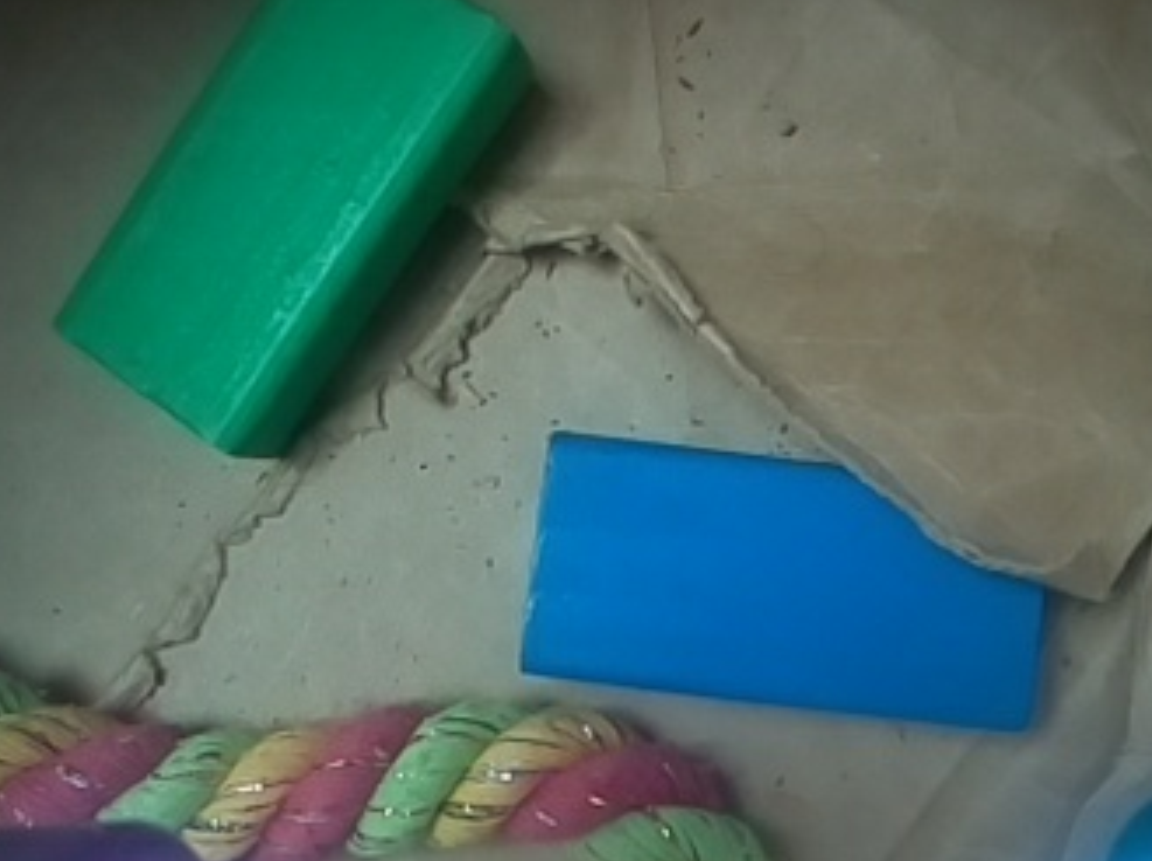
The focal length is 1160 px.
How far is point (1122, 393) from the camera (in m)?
0.14
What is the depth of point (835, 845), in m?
0.14
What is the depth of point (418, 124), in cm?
13.5
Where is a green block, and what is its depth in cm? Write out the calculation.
Position in the image: (365, 89)
Edges: (184, 119), (403, 265)
Apparent size = √((403 − 184)² + (265 − 119)²) = 263 px
Actual size ≈ 3.1 cm
Depth = focal length × actual size / apparent size = 1160 × 3.1 / 263 = 13.7 cm
